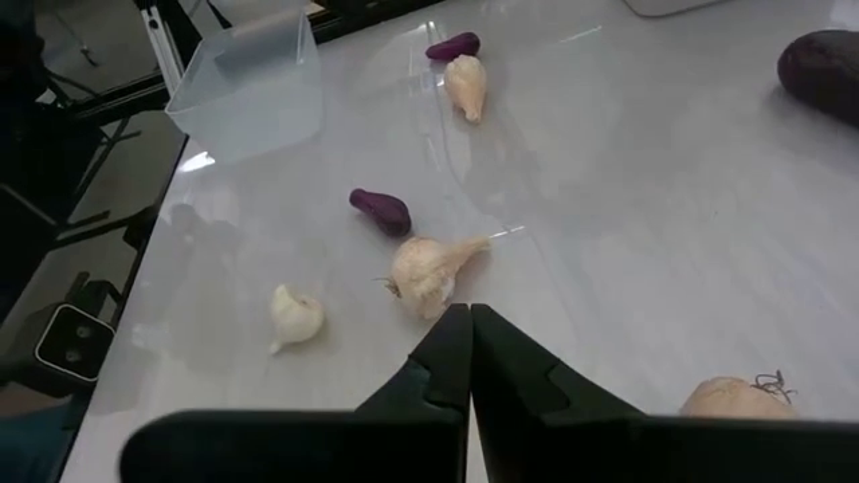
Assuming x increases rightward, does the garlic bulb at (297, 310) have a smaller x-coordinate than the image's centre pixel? yes
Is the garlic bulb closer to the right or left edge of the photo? left
